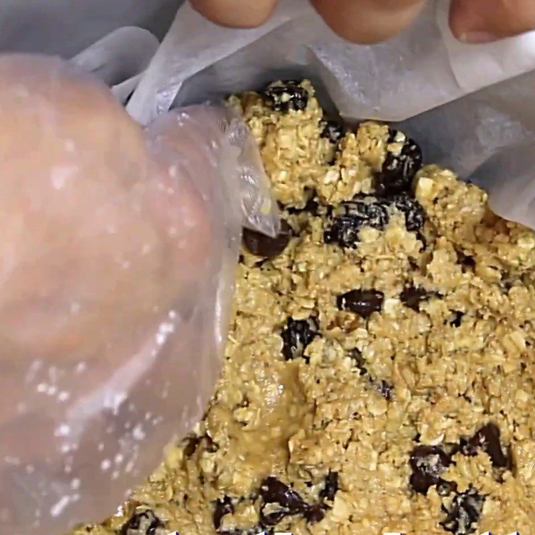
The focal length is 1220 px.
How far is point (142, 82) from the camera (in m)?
0.250
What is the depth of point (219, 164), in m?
0.253
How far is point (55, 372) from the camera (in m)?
0.210
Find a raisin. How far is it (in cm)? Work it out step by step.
Location: (398, 166)
Edges: (386, 194), (410, 138)
Size in the image = √((410 − 386)² + (194 − 138)²) = 61 px
Physical size ≈ 1.4 cm
Depth = focal length × physical size / size in the image = 1220 × 1.4 / 61 = 28.0 cm
